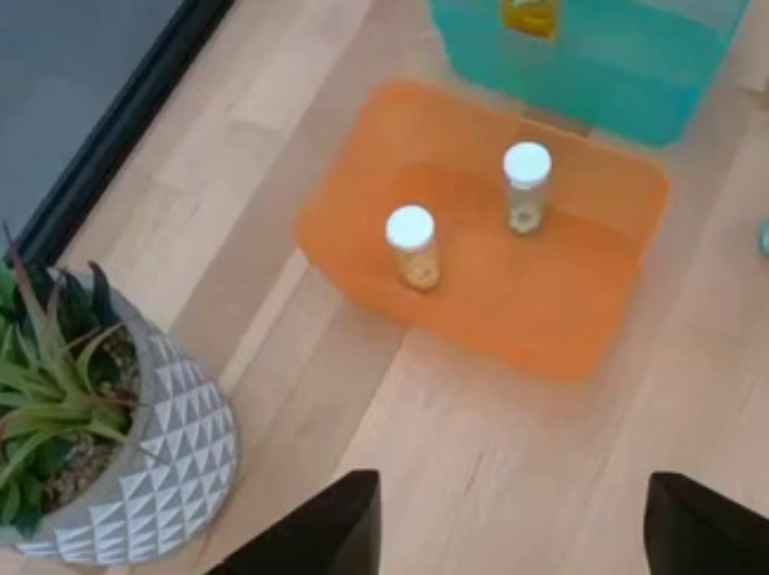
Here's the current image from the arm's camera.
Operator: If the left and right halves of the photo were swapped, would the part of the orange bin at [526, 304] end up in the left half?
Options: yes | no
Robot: yes
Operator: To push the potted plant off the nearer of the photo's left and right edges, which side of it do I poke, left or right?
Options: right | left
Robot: right
